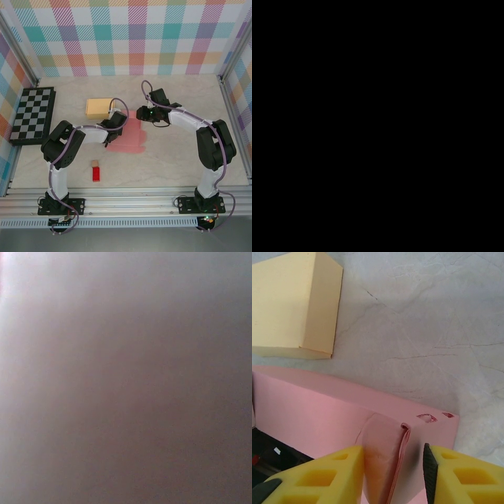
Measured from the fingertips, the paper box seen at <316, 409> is five centimetres away.
